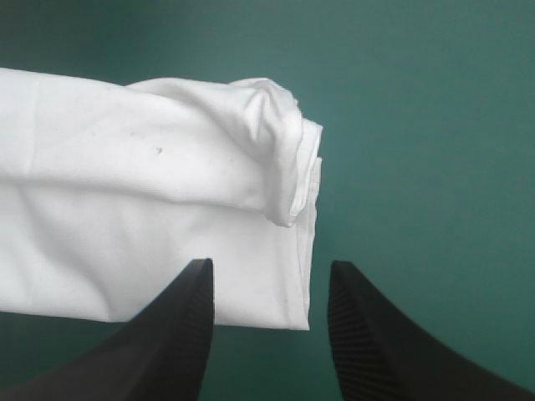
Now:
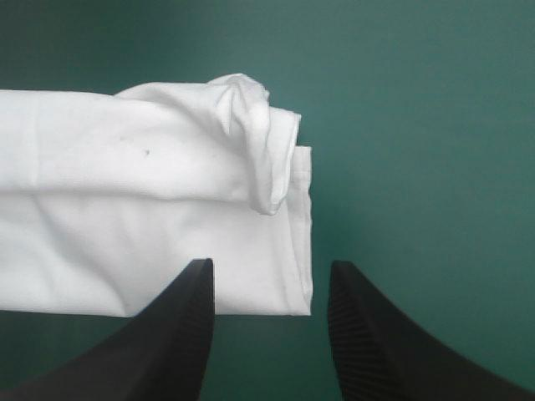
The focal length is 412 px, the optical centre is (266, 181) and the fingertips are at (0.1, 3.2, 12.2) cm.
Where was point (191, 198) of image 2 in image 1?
[200, 202]
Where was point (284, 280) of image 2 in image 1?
[287, 293]
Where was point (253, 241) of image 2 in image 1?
[258, 251]
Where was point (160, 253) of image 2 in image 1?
[159, 257]
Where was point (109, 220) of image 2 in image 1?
[107, 218]
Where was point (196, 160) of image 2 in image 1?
[212, 163]
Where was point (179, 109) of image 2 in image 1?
[199, 109]
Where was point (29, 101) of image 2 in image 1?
[31, 83]
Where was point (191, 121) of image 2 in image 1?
[212, 122]
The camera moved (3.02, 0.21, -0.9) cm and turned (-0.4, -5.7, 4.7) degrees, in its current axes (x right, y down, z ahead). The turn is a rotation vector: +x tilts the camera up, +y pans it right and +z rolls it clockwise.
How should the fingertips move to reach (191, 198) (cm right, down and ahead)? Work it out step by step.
In image 1: (200, 202)
Lens distortion: small
With the camera's turn undone = (200, 202) rotated by (0.4, 5.7, -4.7) degrees = (243, 203)
Parallax in x = 243 - 191 = 52 px
Pixels from centre = 243 - 266 = -23 px
Depth = (focal length × move right - pixels from centre × move ahead) / parallax = (412 × 3.02 - (-23) × (-0.9)) / 52 = (1244.24 - 20.7) / 52 = 1223.54 / 52 = 23.5 cm
Right of the camera = (x - centre x) × depth / focal length = (191 - 266) × 23.5 / 412 = -4.3 cm
Down from the camera = (y - centre y) × depth / focal length = (198 - 181) × 23.5 / 412 = 1.0 cm
From the fingertips = (right, down, depth) - fingertips = (-4.3, 1.0, 23.5) - (0.1, 3.2, 12.2) = (-4.4, -2.2, 11.3) cm
Between the fingers? no
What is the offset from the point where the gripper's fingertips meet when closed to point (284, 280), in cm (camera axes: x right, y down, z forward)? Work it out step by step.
In image 1: (287, 293)
Lens distortion: small
With the camera's turn undone = (287, 293) rotated by (0.4, 5.7, -4.7) degrees = (337, 287)
Parallax in x = 337 - 284 = 53 px
Pixels from centre = 337 - 266 = 71 px
Depth = (focal length × move right - pixels from centre × move ahead) / parallax = (412 × 3.02 - 71 × (-0.9)) / 53 = (1244.24 - (-63.9)) / 53 = 1308.14 / 53 = 24.7 cm
Right of the camera = (x - centre x) × depth / focal length = (284 - 266) × 24.7 / 412 = 1.1 cm
Down from the camera = (y - centre y) × depth / focal length = (280 - 181) × 24.7 / 412 = 5.9 cm
From the fingertips = (right, down, depth) - fingertips = (1.1, 5.9, 24.7) - (0.1, 3.2, 12.2) = (1.0, 2.7, 12.5) cm
Between the fingers? no
